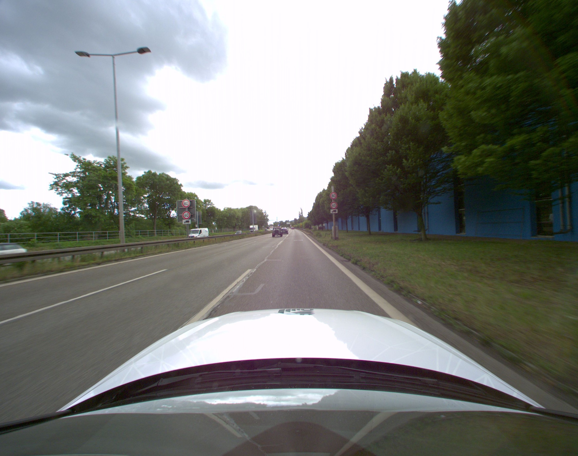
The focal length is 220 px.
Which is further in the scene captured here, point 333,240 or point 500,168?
point 333,240

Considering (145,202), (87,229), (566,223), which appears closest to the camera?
(566,223)

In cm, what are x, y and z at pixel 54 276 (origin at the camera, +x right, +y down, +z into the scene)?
(-808, 166, 733)

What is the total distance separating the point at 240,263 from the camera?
369 inches

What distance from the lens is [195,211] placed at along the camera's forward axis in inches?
793

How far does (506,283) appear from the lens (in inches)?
191

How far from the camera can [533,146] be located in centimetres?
577

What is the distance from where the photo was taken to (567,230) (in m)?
11.9

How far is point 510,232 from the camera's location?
15.4 metres

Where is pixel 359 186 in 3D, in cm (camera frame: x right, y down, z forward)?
(525, -314, 1719)

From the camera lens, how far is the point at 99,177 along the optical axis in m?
30.7

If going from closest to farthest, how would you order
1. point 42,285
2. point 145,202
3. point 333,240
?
point 42,285
point 333,240
point 145,202

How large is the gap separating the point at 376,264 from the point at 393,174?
840 centimetres

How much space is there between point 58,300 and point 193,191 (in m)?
63.5

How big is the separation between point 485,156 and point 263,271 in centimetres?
746

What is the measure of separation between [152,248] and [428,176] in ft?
60.8

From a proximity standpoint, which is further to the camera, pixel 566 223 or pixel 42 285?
pixel 566 223

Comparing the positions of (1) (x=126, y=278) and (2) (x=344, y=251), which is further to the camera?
(2) (x=344, y=251)

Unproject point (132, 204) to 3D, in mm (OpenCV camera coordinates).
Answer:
(-27725, -3840, 37348)

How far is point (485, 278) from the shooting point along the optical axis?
531 centimetres

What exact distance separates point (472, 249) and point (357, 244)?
680cm

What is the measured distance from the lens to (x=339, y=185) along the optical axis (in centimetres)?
2818

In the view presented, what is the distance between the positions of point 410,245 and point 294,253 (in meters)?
6.96
